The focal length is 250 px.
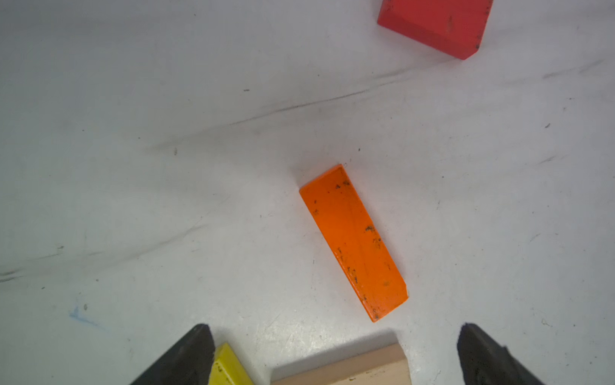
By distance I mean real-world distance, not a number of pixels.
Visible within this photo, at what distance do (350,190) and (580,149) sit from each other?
165 mm

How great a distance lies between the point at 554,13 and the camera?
5.82 inches

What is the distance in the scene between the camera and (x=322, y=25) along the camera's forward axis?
146 millimetres

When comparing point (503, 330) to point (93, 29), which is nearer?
point (93, 29)

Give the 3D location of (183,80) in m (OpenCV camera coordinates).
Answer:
(-0.067, -0.058, 0.147)

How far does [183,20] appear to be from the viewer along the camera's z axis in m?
0.14

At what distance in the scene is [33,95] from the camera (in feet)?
0.48

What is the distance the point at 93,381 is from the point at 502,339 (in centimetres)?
26.6

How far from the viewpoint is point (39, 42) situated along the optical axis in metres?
0.14

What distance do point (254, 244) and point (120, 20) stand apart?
134 millimetres

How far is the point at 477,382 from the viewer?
0.08 m

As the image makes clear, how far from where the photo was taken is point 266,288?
0.16 metres

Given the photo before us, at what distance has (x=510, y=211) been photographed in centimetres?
16.1

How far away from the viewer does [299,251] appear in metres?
0.16

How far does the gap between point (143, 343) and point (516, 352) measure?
250mm

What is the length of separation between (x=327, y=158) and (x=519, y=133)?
0.13 meters

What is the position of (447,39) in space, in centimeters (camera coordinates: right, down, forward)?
(8.0, -8.1, 13.8)

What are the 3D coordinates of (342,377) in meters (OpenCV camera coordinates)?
(0.022, 0.107, 0.158)

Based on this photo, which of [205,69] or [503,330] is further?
[503,330]

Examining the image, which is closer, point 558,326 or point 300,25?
point 300,25

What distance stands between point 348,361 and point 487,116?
0.569ft
